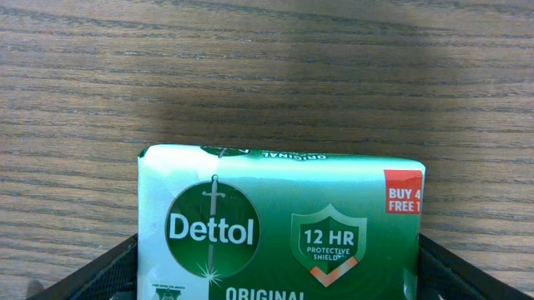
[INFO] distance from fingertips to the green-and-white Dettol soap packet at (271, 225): 2.3 centimeters
